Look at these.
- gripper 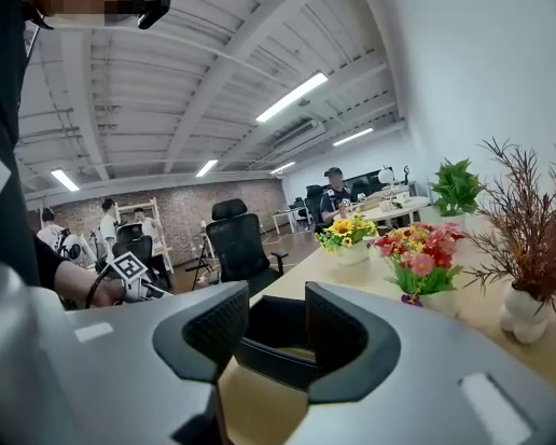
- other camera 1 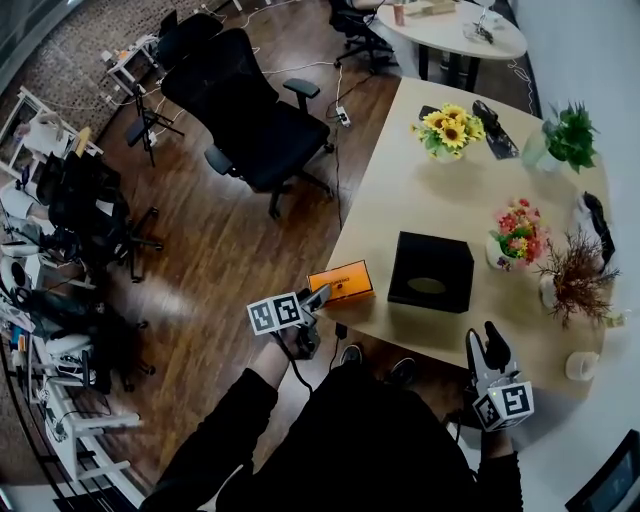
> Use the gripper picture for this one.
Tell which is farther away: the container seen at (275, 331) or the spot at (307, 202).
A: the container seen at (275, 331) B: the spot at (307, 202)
B
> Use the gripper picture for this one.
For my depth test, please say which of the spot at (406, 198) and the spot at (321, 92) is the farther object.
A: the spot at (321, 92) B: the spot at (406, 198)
A
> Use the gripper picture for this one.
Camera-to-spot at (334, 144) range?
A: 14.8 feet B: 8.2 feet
A
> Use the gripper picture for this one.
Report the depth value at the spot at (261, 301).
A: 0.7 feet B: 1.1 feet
B
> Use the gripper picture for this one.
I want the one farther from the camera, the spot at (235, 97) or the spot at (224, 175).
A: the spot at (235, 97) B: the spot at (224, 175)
B
